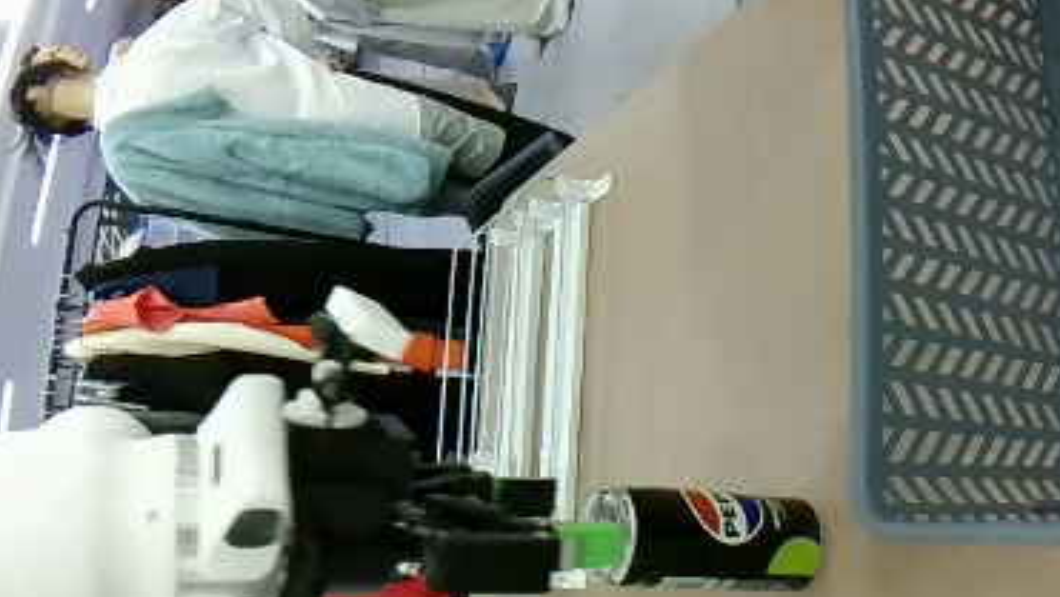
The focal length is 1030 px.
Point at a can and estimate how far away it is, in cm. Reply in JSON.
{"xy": [690, 541], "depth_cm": 54.4}
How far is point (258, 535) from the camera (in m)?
0.445
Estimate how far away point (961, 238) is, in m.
0.408
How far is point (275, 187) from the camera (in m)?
2.157
